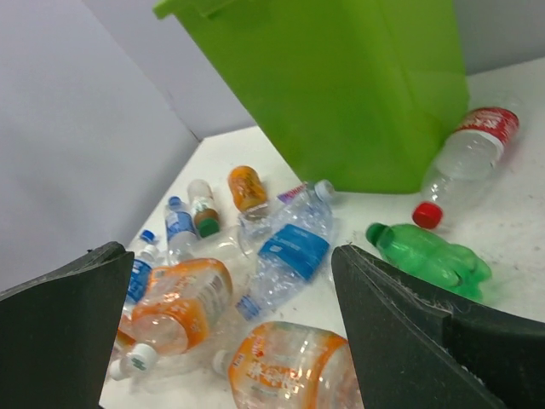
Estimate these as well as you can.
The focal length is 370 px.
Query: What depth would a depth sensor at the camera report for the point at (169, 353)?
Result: 437 mm
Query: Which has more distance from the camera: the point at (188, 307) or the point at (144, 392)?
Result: the point at (144, 392)
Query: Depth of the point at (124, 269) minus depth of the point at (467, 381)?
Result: 73 mm
